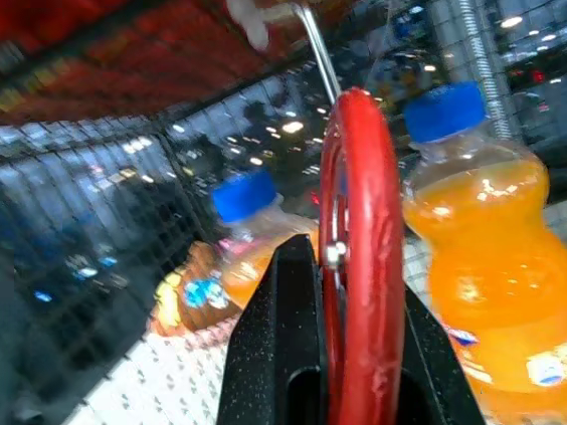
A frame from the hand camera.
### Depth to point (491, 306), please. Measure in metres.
0.159 m

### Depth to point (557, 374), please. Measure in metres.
0.155 m

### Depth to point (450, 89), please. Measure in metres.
0.156 m

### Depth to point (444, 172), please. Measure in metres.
0.158 m

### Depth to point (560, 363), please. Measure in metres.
0.153 m

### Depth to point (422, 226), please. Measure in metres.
0.169 m

